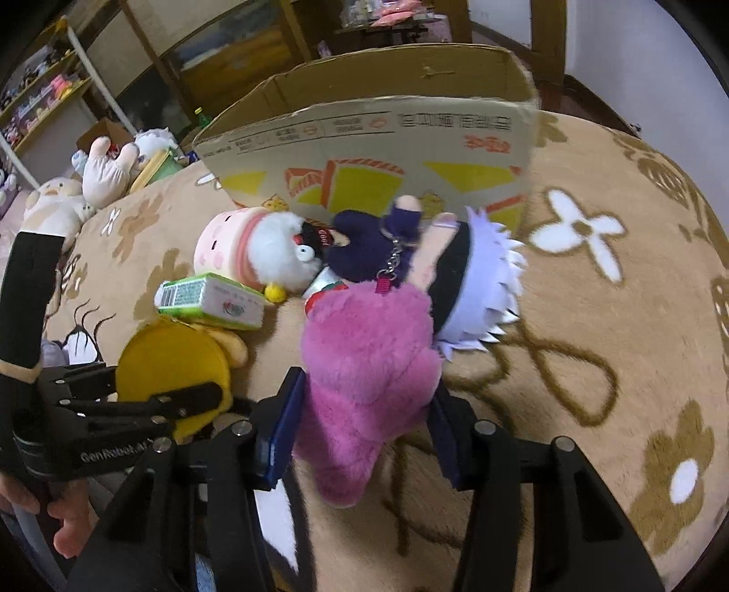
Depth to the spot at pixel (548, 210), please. 0.18 m
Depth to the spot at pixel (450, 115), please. 0.10 m
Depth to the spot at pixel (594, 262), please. 0.15 m
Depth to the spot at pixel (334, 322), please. 0.10 m
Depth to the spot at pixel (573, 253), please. 0.16 m
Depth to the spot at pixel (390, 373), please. 0.09 m
